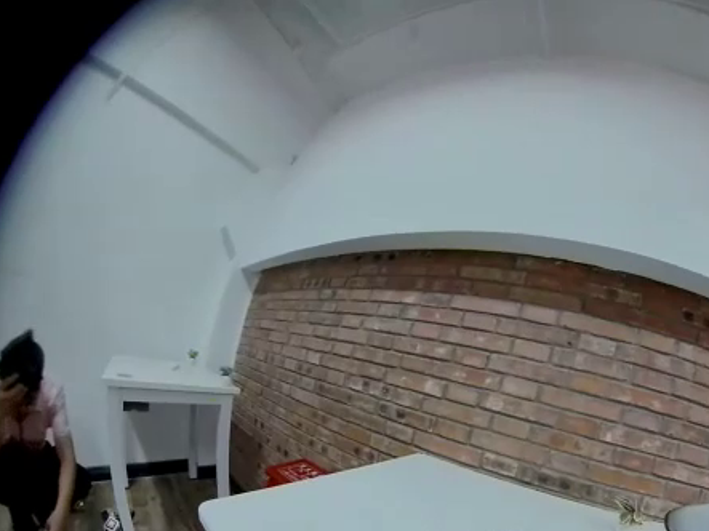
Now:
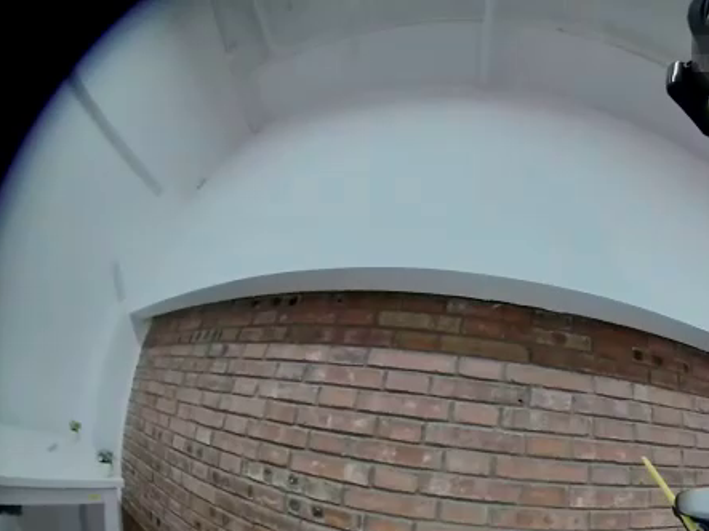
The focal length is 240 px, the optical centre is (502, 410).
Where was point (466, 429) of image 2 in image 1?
[522, 361]
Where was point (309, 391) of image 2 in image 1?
[404, 325]
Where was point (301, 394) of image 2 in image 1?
[397, 327]
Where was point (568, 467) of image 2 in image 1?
[603, 405]
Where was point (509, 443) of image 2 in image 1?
[555, 377]
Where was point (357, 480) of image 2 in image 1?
[434, 393]
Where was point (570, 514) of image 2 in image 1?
[598, 445]
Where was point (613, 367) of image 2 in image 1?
[661, 323]
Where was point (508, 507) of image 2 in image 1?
[545, 428]
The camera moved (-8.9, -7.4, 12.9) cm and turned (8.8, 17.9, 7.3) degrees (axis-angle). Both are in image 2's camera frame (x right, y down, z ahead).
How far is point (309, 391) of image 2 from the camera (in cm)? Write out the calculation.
In image 1: (404, 325)
Lens distortion: too large to triangulate
Depth by eye ≈ 54.5 cm
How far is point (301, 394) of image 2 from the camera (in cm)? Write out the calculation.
In image 1: (397, 327)
Lens distortion: too large to triangulate
Depth by eye ≈ 54.1 cm
